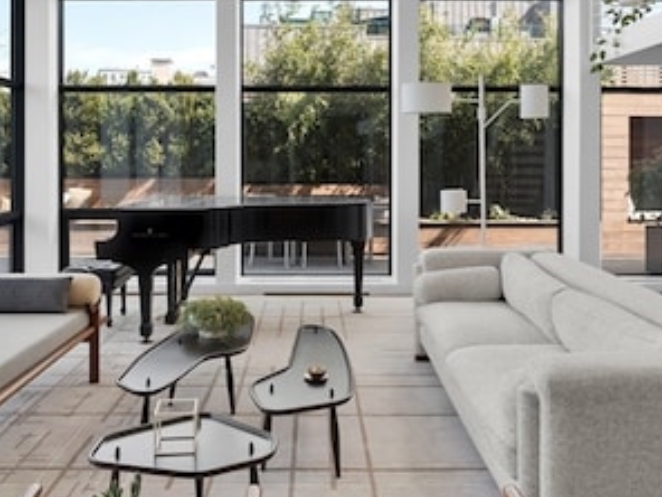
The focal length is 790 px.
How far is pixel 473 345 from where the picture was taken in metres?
4.12

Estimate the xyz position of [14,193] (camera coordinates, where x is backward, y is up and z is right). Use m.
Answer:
(-8.01, 0.57, -3.25)

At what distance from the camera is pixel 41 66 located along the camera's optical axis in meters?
8.08

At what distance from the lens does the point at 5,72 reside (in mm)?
7767

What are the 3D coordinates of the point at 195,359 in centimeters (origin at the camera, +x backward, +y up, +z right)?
(-411, -56, -70)

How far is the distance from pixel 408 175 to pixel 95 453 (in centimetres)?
567

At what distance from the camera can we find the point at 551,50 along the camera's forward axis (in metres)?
8.55

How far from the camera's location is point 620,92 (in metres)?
8.65

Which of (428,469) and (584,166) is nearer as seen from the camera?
(428,469)

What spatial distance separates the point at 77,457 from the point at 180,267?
328cm

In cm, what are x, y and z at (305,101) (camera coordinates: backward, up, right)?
(-849, 161, -28)

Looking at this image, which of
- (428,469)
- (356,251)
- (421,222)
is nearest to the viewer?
(428,469)

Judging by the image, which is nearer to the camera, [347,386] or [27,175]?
[347,386]

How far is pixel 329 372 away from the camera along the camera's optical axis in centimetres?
394

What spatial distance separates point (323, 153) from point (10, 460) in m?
5.38

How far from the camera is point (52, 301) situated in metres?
4.92

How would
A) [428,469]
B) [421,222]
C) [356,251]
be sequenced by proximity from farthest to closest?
[421,222]
[356,251]
[428,469]

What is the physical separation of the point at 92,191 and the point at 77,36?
67.0 inches

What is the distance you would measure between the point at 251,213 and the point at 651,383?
4.40 metres

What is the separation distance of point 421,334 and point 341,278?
337 cm

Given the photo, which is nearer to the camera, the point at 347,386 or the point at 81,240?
the point at 347,386

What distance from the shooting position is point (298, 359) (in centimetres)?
422

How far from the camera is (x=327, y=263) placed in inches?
338
